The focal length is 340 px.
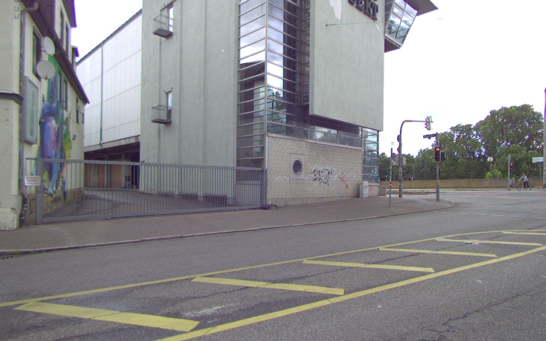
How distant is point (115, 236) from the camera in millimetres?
8740

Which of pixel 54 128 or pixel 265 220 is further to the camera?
pixel 54 128

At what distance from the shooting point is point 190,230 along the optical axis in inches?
385

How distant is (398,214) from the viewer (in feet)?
45.3

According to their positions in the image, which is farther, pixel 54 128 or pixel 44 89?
pixel 54 128

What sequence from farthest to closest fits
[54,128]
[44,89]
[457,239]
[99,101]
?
1. [99,101]
2. [54,128]
3. [44,89]
4. [457,239]

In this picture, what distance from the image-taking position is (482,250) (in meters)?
6.76

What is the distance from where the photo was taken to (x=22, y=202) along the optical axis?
983 cm

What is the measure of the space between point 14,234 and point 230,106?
12563 mm

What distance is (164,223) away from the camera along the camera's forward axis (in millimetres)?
10760

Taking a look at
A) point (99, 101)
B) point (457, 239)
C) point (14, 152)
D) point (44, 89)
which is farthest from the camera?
point (99, 101)

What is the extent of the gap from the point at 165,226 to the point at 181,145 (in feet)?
45.0

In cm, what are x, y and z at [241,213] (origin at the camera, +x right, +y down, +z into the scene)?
(-130, 167, 1388)

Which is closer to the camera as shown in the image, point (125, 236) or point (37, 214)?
point (125, 236)

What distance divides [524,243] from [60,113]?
18.6 metres

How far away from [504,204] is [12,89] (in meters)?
20.2

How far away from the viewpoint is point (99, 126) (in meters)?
38.0

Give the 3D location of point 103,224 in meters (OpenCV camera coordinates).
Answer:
(-5.14, 1.57, 10.21)

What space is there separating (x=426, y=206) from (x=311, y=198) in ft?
20.8

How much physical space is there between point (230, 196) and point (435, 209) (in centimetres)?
1029

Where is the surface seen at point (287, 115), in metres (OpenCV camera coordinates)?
(0.85, -3.08, 20.10)

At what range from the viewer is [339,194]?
73.9 feet

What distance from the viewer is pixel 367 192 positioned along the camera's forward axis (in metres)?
25.1
